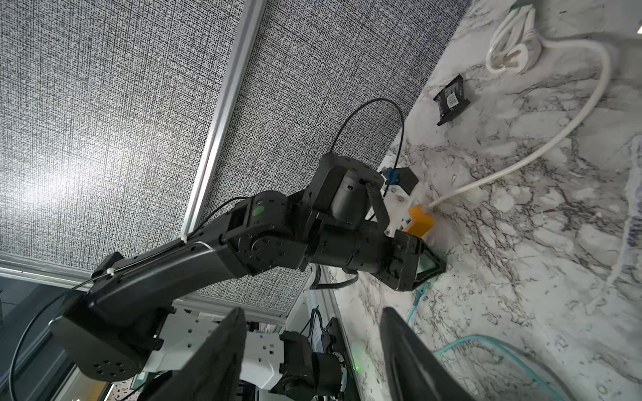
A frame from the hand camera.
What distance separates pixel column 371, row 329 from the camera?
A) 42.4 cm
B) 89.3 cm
A
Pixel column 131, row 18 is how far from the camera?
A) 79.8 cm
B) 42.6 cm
B
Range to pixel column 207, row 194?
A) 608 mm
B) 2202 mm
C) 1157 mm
A
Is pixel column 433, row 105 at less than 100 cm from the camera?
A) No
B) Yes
B
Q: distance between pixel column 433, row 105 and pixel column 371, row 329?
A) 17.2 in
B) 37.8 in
A
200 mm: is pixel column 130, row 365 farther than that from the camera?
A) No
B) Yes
B
